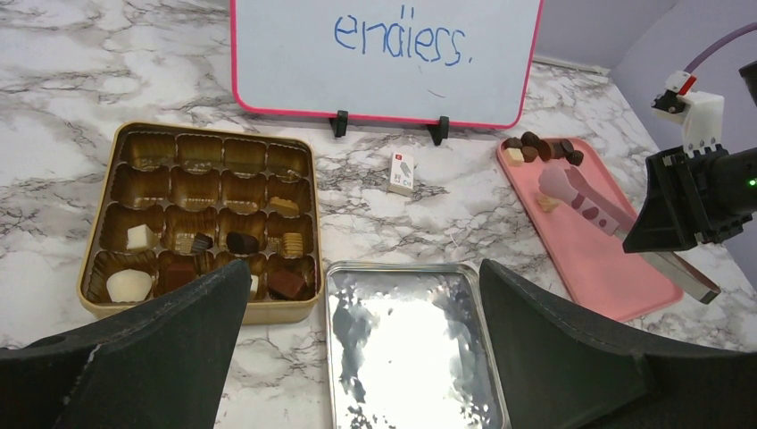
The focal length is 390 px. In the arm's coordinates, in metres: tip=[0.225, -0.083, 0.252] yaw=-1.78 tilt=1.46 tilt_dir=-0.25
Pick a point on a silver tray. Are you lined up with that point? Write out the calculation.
Silver tray: at (413, 377)
Spot straight below the gripper: (284, 384)
Offset right in the picture ≈ 0.123 m
Offset up in the picture ≈ 0.013 m
Picture right, in the arm's axes = (cos(yaw), sin(yaw)) = (cos(-1.78), sin(-1.78)) = (-0.208, -0.978)
Picture up, in the arm's axes = (-sin(yaw), cos(yaw)) = (0.978, -0.208)
Move = offset right × picture right + offset up × picture up = 0.123 × (-0.208, -0.978) + 0.013 × (0.978, -0.208) = (-0.013, -0.123) m
Target = tip + move = (0.225, -0.083) + (-0.013, -0.123) = (0.212, -0.206) m
Length of the move = √((-0.013)² + (-0.123)²) = 0.124 m
Lined up (within 0.02 m)? 0.124 ≥ 0.02, so no
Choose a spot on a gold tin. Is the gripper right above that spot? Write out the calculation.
Gold tin: at (195, 179)
Spot straight below the gripper: (284, 384)
Offset right in the picture ≈ -0.112 m
Offset up in the picture ≈ 0.170 m
Picture right, in the arm's axes = (cos(yaw), sin(yaw)) = (cos(-1.78), sin(-1.78)) = (-0.208, -0.978)
Picture up, in the arm's axes = (-sin(yaw), cos(yaw)) = (0.978, -0.208)
Move = offset right × picture right + offset up × picture up = -0.112 × (-0.208, -0.978) + 0.170 × (0.978, -0.208) = (0.190, 0.074) m
Target = tip + move = (0.225, -0.083) + (0.190, 0.074) = (0.415, -0.009) m
Length of the move = √(0.190² + 0.074²) = 0.204 m
Lined up (within 0.02 m)? 0.204 ≥ 0.02, so no
